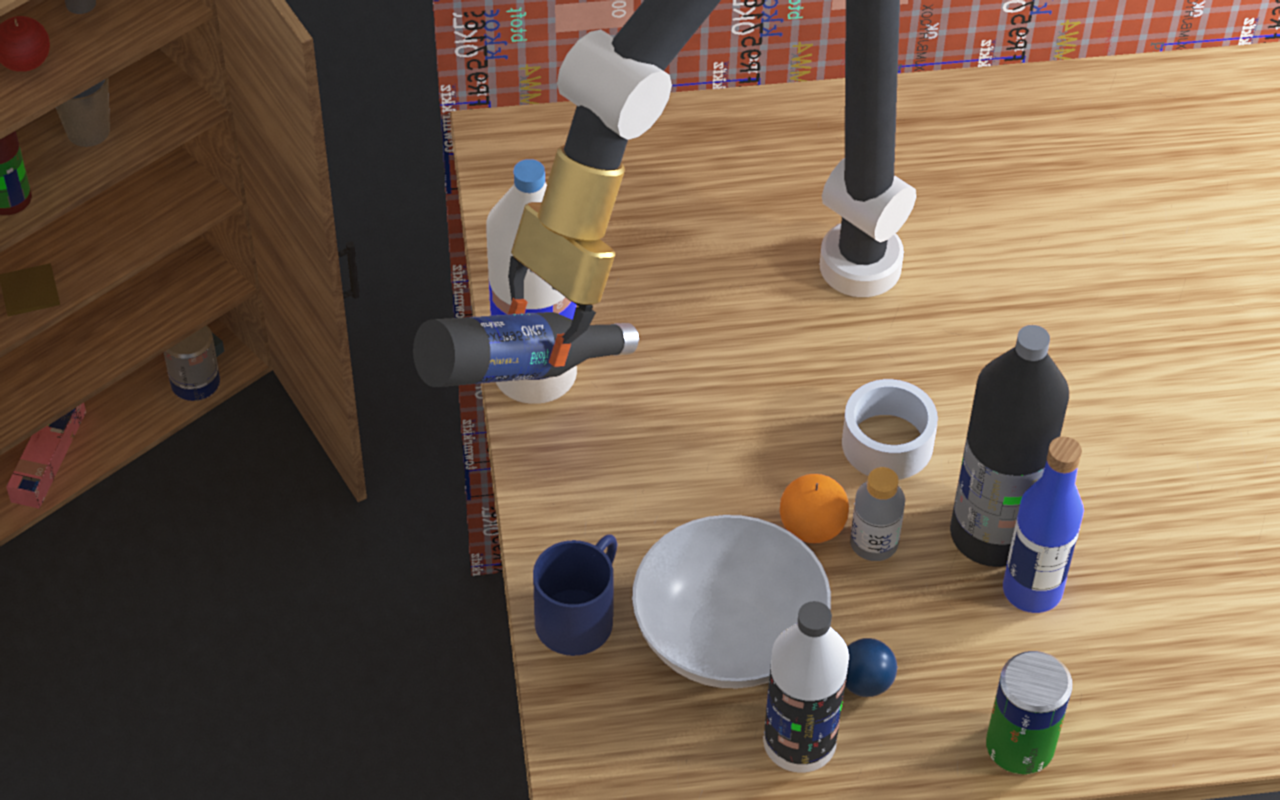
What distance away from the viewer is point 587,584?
2.603 m

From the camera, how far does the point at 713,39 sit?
2.983m

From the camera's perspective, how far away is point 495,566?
3758mm

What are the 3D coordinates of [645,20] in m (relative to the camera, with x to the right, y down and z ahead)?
(0.005, -0.327, 2.273)

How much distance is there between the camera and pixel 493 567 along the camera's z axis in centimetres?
376.0

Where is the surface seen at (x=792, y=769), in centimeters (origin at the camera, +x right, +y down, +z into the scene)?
(14.4, 35.0, 249.4)

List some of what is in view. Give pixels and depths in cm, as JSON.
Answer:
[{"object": "bowl", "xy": [724, 597], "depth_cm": 261.2}]

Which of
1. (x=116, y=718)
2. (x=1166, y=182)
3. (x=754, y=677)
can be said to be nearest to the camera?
(x=754, y=677)

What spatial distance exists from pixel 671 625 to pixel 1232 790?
559 mm

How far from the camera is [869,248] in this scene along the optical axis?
2817 millimetres

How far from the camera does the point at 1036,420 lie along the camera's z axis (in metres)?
2.458

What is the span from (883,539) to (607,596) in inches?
11.51

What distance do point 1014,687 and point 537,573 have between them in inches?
18.51

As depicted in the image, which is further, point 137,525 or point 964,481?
point 137,525

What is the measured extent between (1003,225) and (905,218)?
171 mm

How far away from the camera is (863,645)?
252.0 cm

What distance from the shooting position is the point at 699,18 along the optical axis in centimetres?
228.1

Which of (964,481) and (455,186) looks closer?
(964,481)
